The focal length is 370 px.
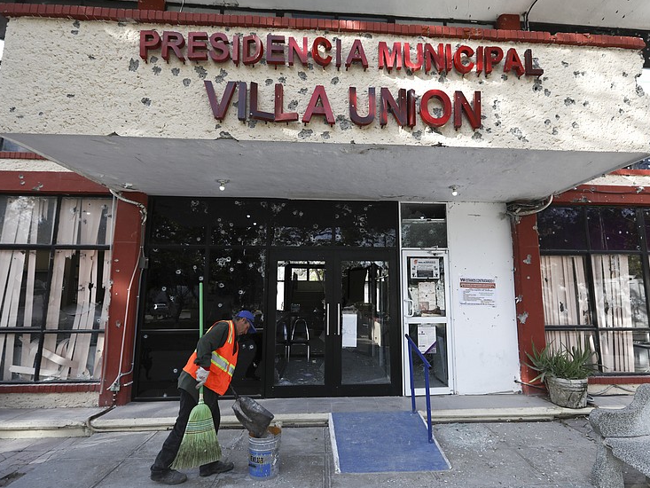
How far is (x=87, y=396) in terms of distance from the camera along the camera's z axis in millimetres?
5628

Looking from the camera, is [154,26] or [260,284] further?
[260,284]

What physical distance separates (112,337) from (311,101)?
464 centimetres

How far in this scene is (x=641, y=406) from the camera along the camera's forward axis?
11.6 feet

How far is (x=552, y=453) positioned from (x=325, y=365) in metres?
3.22

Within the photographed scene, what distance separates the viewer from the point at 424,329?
6.16 m

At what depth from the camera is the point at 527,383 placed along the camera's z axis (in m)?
5.94

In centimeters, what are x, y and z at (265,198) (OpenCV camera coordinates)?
(-101, -78, 628)

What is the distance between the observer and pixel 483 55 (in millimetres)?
4274

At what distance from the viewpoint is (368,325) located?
6.18m

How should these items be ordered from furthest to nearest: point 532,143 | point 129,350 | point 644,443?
point 129,350, point 532,143, point 644,443

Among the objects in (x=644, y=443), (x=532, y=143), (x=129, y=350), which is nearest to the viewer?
(x=644, y=443)

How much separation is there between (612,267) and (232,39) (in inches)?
282

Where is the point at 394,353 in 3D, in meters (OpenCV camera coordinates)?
(1.16, 1.82, 6.07)

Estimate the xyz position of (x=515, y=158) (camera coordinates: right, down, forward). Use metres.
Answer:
(2.32, -1.04, 4.40)

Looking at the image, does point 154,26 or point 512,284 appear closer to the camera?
point 154,26

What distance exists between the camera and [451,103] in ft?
13.7

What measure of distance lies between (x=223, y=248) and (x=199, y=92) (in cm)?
276

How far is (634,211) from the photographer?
6596mm

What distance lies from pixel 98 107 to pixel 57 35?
3.15 feet

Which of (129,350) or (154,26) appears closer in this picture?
(154,26)

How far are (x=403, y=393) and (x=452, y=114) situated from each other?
4335 mm

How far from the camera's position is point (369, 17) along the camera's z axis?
6681mm
